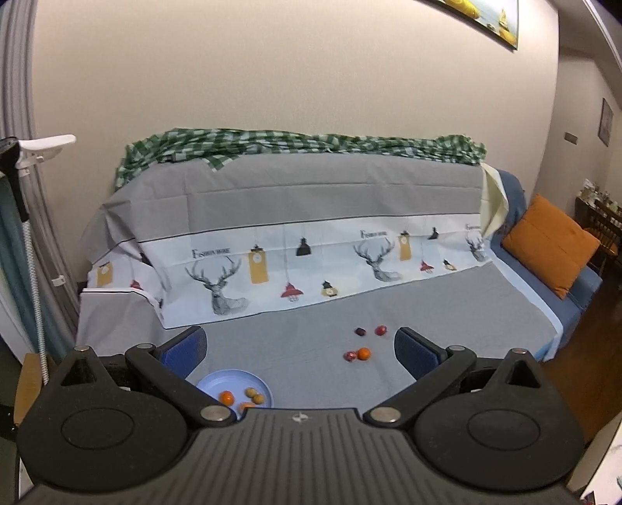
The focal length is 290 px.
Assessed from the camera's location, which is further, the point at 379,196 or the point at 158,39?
the point at 379,196

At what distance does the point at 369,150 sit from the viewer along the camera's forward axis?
1070 mm

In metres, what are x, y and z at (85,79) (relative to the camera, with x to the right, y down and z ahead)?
(-0.760, -0.627, 0.642)

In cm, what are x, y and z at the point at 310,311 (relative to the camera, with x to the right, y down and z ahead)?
(2.6, 17.6, 94.9)

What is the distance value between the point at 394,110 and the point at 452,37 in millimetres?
527

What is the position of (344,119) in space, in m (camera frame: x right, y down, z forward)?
(0.162, -0.547, 1.033)

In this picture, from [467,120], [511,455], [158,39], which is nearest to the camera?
[511,455]

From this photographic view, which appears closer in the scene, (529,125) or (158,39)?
(158,39)

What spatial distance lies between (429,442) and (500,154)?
182.0cm

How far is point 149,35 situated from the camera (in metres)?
0.647

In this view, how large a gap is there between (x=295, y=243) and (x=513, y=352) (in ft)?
3.101

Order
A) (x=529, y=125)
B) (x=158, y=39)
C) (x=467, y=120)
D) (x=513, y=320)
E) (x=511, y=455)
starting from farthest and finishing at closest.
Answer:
(x=529, y=125), (x=467, y=120), (x=513, y=320), (x=158, y=39), (x=511, y=455)

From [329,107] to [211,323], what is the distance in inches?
34.68

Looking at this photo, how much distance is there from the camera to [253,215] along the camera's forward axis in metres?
0.938

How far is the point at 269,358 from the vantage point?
0.777 metres

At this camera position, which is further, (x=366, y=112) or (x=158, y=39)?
(x=366, y=112)

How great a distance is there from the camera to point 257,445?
5.0cm

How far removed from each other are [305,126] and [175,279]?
722mm

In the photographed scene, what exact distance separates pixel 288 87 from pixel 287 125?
14.6 cm

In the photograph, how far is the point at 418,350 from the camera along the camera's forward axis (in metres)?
0.108

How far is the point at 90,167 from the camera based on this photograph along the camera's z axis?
0.818 m

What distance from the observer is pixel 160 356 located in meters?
0.094

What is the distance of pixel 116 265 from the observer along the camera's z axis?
779 millimetres
